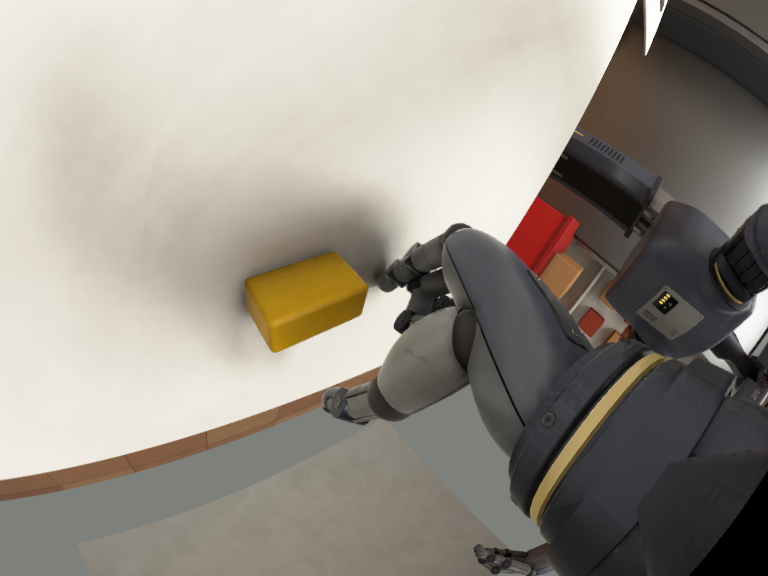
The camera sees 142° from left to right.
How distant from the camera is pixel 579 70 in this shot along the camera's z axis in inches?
8.24

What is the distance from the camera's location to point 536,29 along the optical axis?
0.14m

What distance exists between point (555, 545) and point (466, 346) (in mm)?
64

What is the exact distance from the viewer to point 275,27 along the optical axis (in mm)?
73

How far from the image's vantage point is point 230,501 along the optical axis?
2.73m

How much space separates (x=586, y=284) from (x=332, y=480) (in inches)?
154.81

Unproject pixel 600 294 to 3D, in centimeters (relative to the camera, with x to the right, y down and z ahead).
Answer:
(210.9, 6.3, 250.1)

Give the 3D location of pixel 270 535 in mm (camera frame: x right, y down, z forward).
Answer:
(-1321, 2880, 2614)

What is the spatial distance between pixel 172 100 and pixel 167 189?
32 mm

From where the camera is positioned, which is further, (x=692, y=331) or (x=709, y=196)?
(x=709, y=196)

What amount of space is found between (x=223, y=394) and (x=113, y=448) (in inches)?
3.94

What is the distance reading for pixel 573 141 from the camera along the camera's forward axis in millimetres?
581

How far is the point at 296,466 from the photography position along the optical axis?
354.4cm

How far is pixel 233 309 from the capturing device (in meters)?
0.15

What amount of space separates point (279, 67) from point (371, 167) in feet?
0.24

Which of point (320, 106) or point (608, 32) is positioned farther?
point (608, 32)

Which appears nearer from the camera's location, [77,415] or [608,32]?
[77,415]

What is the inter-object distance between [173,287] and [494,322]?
12.8 cm

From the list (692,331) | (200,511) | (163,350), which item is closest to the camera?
(163,350)

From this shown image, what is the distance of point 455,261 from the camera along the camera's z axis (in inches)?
4.63

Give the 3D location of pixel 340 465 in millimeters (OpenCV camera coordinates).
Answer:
(-614, 2505, 3841)

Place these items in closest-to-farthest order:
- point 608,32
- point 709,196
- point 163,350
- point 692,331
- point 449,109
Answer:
point 163,350, point 449,109, point 608,32, point 692,331, point 709,196

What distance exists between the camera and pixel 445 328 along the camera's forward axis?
98 mm
